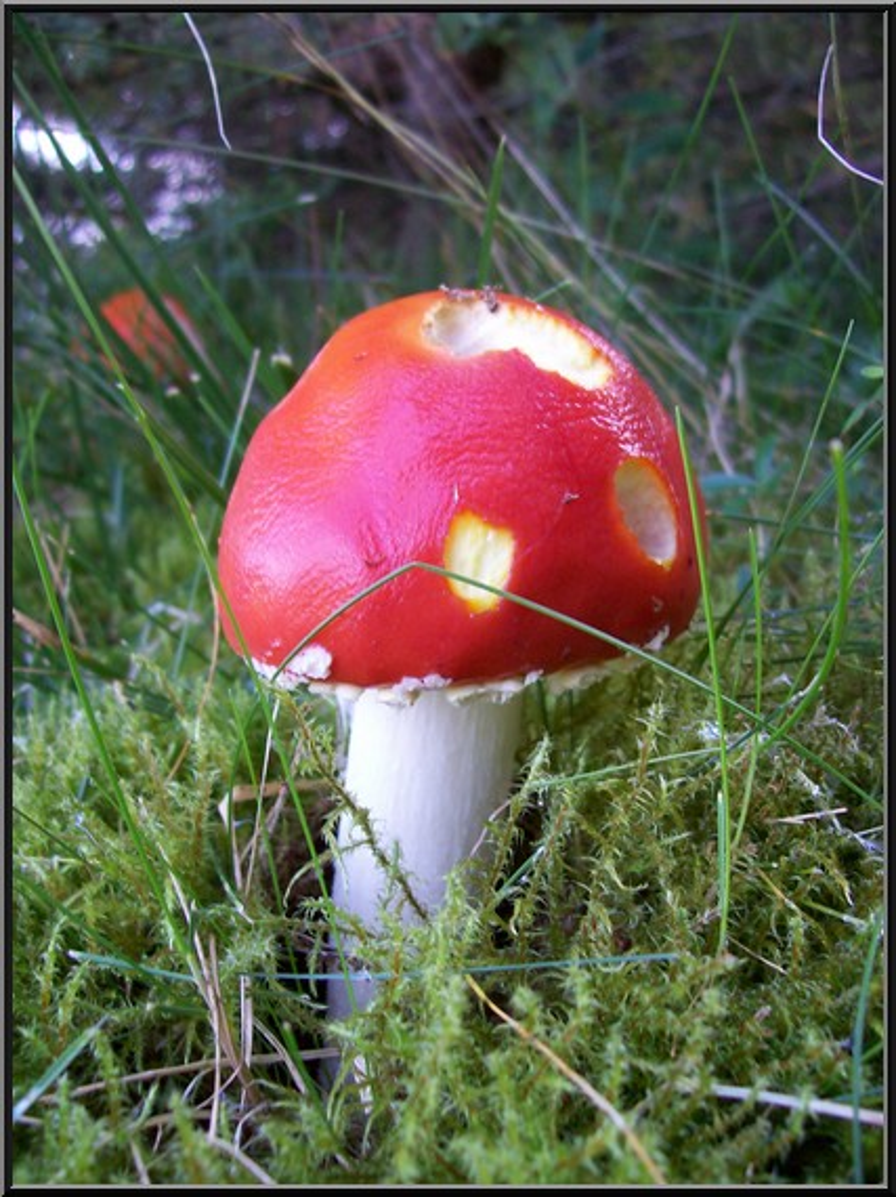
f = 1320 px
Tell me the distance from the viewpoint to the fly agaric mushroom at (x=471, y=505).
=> 0.196 m
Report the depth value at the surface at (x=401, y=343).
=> 0.212 m
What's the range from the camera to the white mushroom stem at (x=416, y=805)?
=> 0.231 m
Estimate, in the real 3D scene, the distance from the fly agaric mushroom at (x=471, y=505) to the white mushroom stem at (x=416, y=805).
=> 0.061 m
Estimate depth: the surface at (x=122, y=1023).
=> 0.207 m
